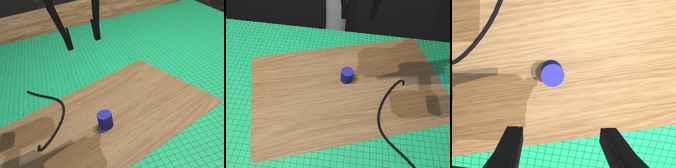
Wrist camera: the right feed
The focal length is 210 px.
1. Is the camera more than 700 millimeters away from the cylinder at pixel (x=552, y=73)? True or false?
False.
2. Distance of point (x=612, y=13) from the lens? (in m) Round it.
0.30 meters, roughly.
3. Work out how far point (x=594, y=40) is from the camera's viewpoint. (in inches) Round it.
Roughly 12 inches from the viewpoint.
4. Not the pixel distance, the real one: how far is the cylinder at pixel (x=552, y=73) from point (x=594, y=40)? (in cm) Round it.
Roughly 8 centimeters.
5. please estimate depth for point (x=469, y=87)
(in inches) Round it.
Point (x=469, y=87) sits about 12 inches away.
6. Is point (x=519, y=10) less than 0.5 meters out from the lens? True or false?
True.
